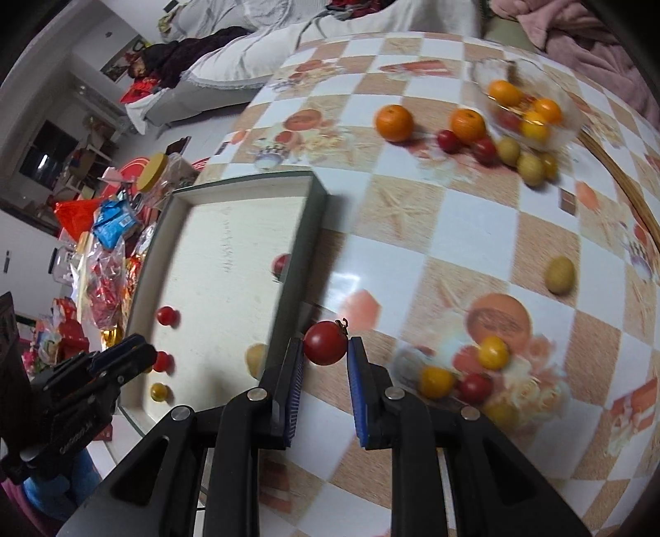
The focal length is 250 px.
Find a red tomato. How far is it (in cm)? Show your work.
Position in the image: (326, 348)
Edges: (324, 320), (328, 365)
Span in pixels = sqrt((328 - 324)**2 + (365 - 320)**2) = 45 px
Real span ~ 2.2 cm
Depth = focal length * real span / span in pixels = 250 * 2.2 / 45 = 12.2 cm
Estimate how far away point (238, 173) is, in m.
0.284
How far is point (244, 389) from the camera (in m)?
0.194
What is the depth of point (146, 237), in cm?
55.3
